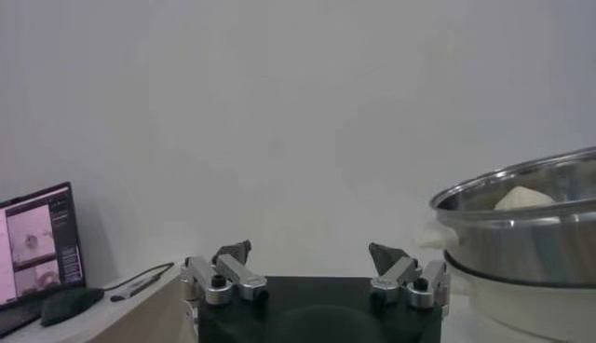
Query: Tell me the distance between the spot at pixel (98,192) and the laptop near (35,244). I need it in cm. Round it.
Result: 18 centimeters.
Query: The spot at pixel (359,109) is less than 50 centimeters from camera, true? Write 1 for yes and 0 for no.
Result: 0
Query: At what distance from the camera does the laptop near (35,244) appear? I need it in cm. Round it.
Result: 72 centimeters.
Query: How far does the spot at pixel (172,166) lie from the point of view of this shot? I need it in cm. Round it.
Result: 73 centimeters.
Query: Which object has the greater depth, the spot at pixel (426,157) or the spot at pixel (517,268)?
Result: The spot at pixel (426,157).
